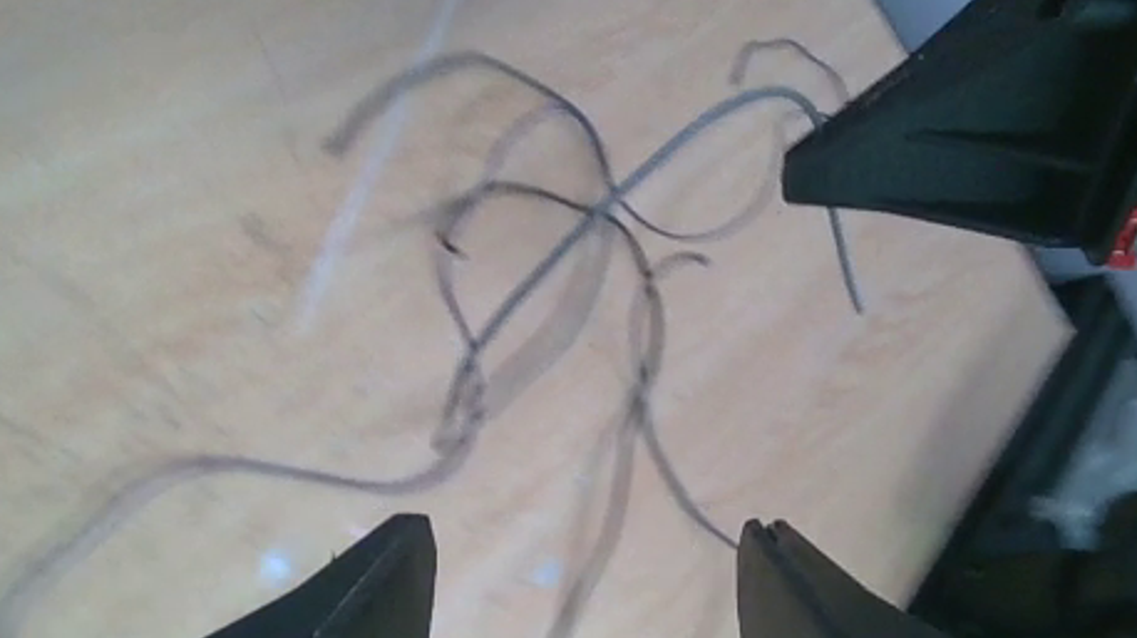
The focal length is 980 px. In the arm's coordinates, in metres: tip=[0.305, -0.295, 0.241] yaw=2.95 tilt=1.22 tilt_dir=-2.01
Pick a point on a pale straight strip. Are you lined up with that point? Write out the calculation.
Pale straight strip: pixel (388, 132)
Going straight down, the gripper lands at: (187, 629)
Gap right in the picture: about 0.059 m
Gap up in the picture: about 0.212 m
Picture right, in the arm's axes = (cos(yaw), sin(yaw)) = (cos(2.95), sin(2.95)) = (-0.982, 0.190)
Picture up, in the arm's axes = (-sin(yaw), cos(yaw)) = (-0.190, -0.982)
Move = gap right * picture right + gap up * picture up = 0.059 * (-0.982, 0.190) + 0.212 * (-0.190, -0.982) = (-0.098, -0.197) m
New position = tip + move = (0.305, -0.295) + (-0.098, -0.197) = (0.207, -0.492) m
Distance to move = sqrt((-0.098)^2 + (-0.197)^2) = 0.220 m
Lined up (within 0.02 m)? 0.220 >= 0.02, so no
